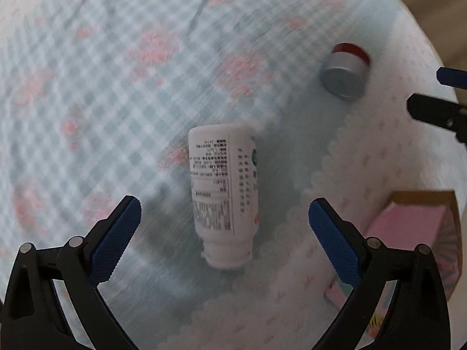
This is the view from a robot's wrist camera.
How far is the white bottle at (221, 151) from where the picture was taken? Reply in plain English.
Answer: Measured from the camera, the white bottle at (221, 151) is 14.1 cm away.
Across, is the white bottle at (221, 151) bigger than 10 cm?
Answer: No.
